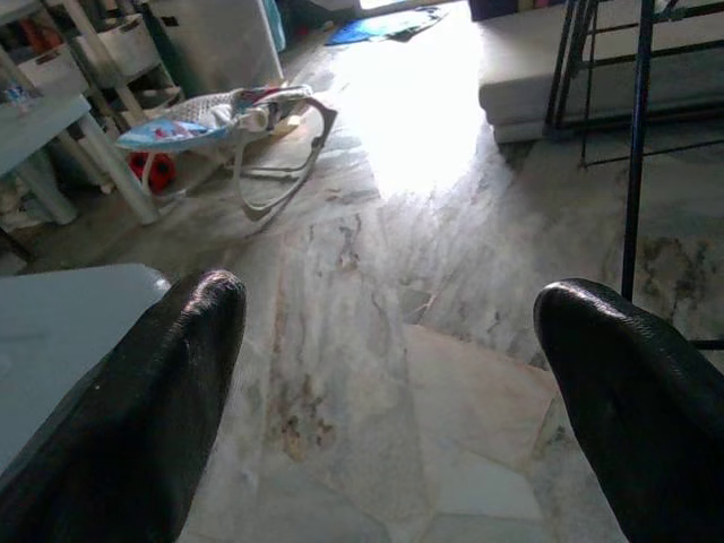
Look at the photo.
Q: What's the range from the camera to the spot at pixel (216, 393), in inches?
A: 3.3
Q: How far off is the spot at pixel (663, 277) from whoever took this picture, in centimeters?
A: 89.6
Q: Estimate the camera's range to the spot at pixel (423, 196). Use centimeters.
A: 126.7
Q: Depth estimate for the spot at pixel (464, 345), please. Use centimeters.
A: 89.7
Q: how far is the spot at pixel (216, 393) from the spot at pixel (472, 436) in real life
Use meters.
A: 0.766
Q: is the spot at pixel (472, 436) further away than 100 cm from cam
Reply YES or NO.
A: NO
